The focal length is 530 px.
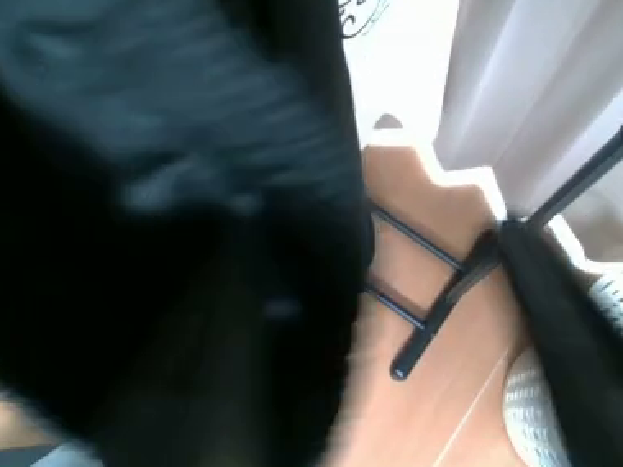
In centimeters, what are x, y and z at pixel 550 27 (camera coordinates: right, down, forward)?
(36.0, -31.1, 78.5)

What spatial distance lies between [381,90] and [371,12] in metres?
0.20

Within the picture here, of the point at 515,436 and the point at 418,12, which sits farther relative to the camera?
the point at 515,436

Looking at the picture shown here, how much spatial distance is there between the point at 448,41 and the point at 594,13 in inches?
8.71

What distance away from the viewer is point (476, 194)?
1.28 meters

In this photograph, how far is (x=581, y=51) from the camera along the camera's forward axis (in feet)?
2.64

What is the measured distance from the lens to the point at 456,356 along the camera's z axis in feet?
3.77

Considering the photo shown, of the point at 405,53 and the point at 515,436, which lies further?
the point at 515,436

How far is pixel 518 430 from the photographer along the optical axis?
97.9 centimetres

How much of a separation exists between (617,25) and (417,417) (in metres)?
0.81

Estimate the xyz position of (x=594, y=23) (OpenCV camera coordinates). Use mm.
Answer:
(412, -305, 753)

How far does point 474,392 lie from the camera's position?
1121 millimetres

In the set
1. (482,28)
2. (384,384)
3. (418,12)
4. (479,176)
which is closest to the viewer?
(418,12)

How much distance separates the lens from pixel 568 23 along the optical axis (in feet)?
2.53

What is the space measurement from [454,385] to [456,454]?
140mm

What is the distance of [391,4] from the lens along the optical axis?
68.7cm

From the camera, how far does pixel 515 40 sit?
82.7cm

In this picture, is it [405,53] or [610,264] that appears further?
[610,264]

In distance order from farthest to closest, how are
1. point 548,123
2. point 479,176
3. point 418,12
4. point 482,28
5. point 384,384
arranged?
point 479,176 > point 384,384 > point 548,123 > point 482,28 > point 418,12

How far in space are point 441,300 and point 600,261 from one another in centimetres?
40.3

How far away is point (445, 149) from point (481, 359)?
485mm

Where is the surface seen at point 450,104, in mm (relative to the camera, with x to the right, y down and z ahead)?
(283, -262, 1072)

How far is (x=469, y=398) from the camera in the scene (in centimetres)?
111.5
